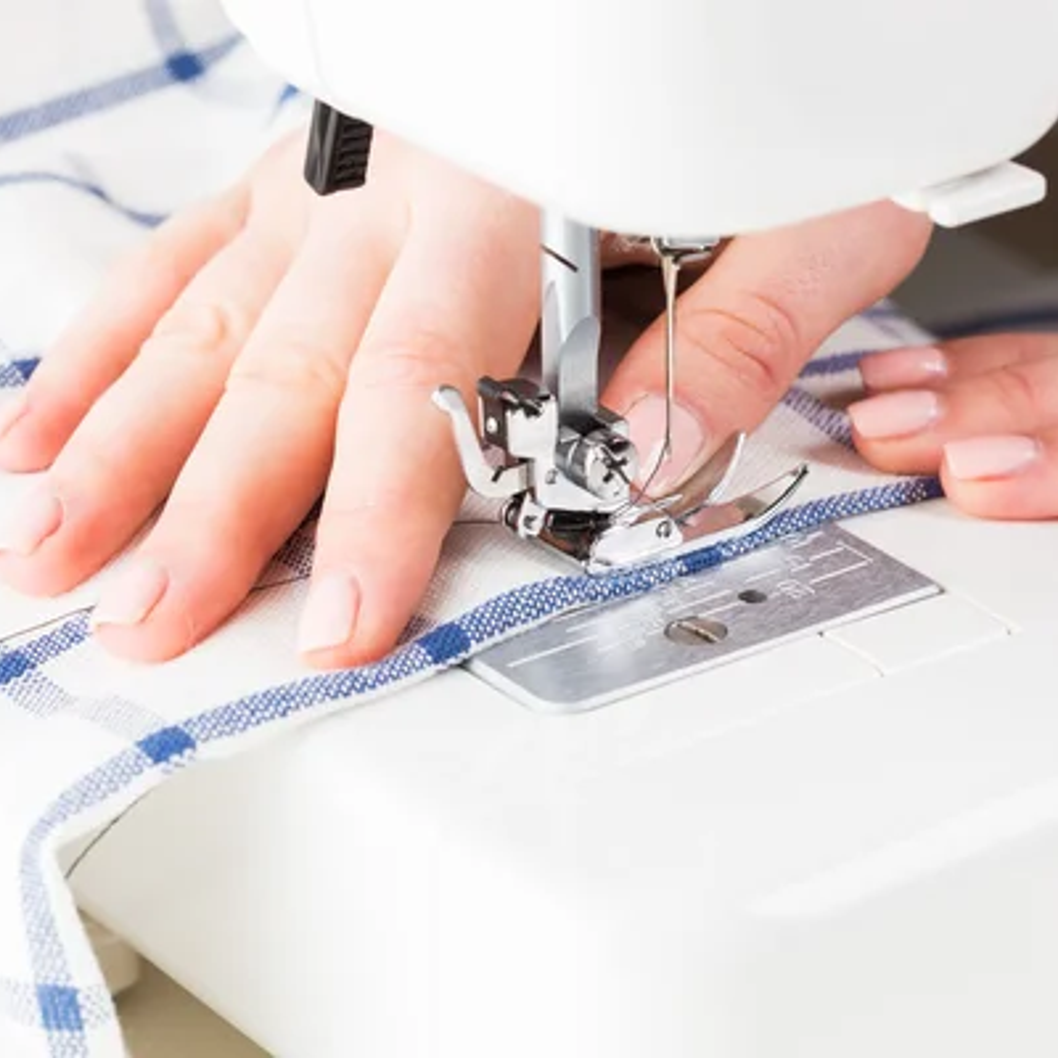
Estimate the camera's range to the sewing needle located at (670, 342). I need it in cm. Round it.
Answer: It's 58 centimetres away.
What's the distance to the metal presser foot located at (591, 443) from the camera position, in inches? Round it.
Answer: 23 inches from the camera.
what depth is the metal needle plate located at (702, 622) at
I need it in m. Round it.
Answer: It's about 0.58 metres away.
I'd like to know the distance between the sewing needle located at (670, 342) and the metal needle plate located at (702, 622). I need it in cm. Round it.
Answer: Around 4 centimetres.
